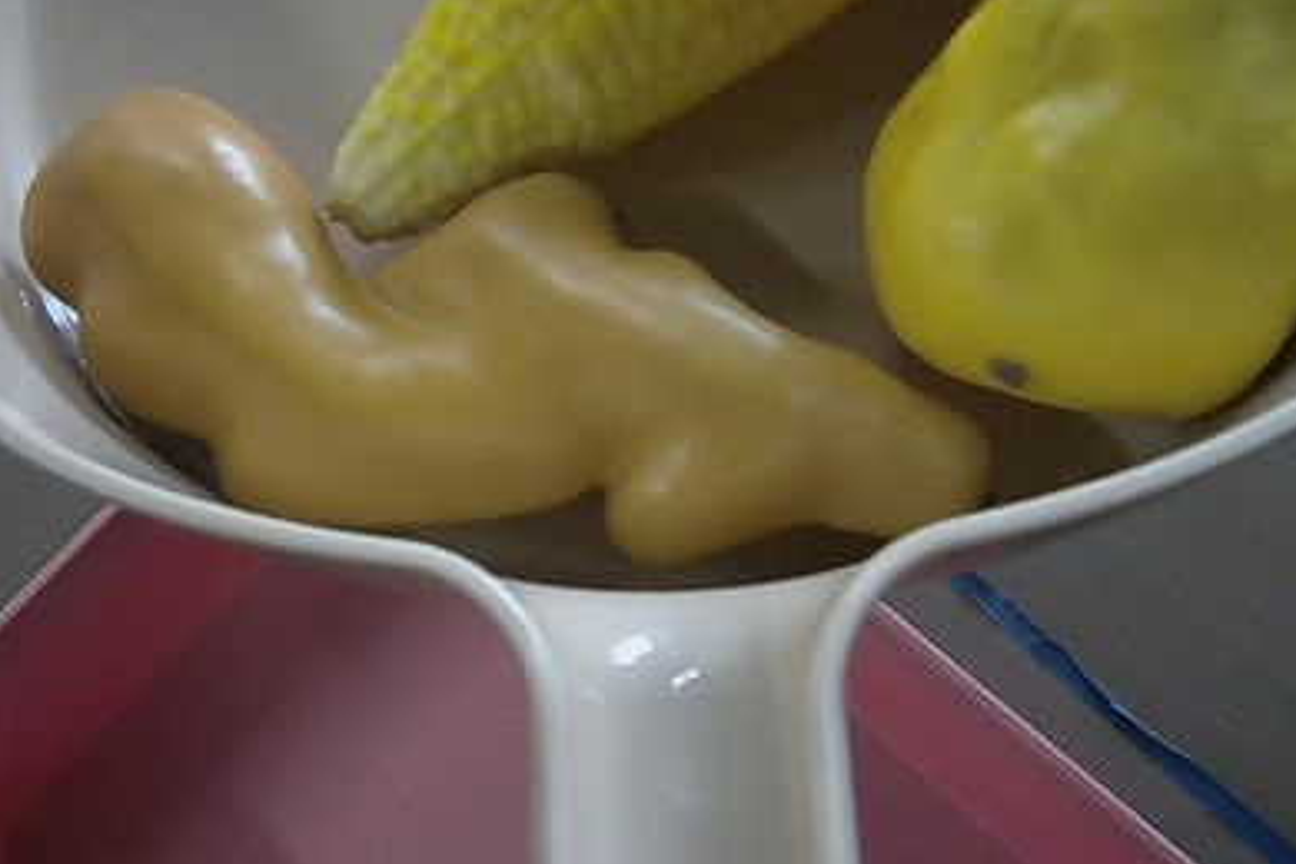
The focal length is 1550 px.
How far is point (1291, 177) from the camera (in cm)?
17.5
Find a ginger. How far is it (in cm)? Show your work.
Pixel: (523, 367)
Opposite edges: (29, 259), (984, 468)
Span in pixels = √((984 − 29)² + (468 − 259)²) = 978 px
Real span ≈ 11.9 cm
Depth = focal length × real span / span in pixels = 1550 × 11.9 / 978 = 18.9 cm
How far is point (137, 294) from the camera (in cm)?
18.2
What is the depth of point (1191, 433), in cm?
18.6
